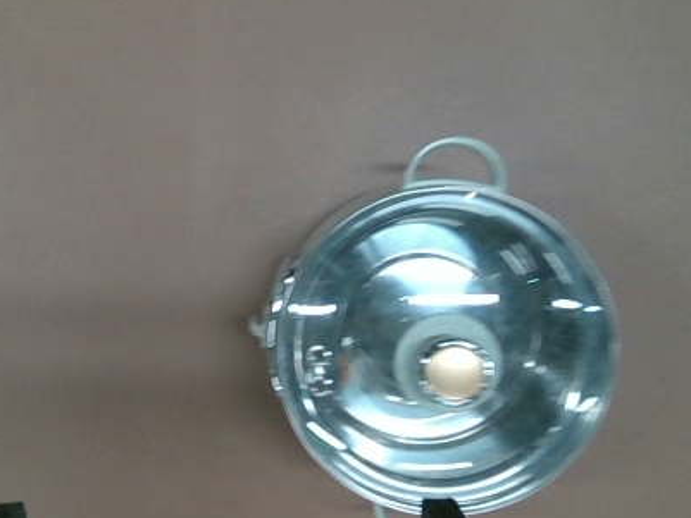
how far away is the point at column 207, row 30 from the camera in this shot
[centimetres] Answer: 59.1 centimetres.
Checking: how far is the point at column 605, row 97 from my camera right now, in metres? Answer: 0.605 metres.
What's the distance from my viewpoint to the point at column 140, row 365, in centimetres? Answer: 61.0 centimetres.
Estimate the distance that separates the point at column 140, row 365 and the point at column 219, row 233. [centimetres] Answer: 14.7 centimetres.
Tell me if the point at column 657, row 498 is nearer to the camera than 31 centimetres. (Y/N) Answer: N.
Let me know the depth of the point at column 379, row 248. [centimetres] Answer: 56.2 centimetres.
